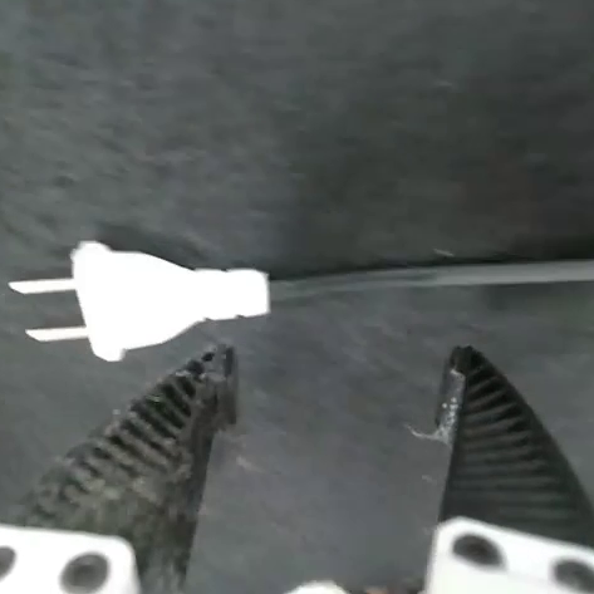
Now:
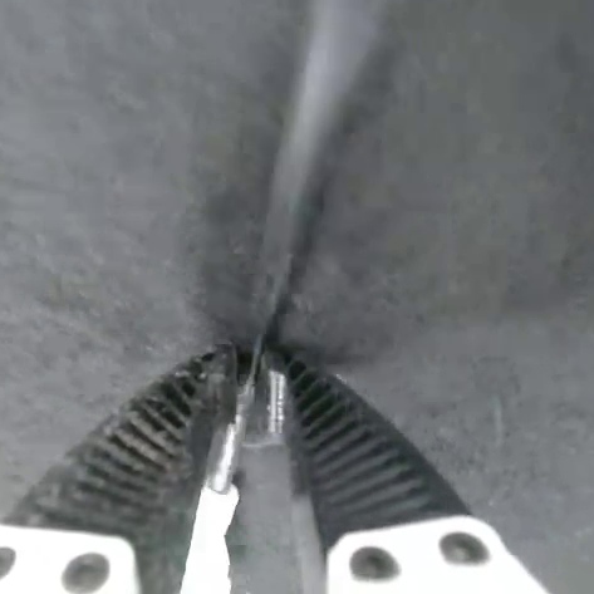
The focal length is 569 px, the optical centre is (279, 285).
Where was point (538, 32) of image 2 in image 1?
out of view
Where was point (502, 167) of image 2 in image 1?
out of view
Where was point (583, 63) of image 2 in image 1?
out of view
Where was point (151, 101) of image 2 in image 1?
out of view
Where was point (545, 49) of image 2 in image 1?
out of view
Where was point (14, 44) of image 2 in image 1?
out of view
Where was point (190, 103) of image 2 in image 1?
out of view
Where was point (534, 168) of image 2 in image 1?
out of view
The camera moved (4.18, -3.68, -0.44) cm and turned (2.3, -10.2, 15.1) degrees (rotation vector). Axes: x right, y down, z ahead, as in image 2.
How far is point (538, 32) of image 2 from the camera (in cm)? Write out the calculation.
Same point in image 1: out of view, so can't triangulate
Estimated depth ≈ 8.2 cm
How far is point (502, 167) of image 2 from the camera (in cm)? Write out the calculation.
Same point in image 1: out of view, so can't triangulate
Estimated depth ≈ 9.4 cm
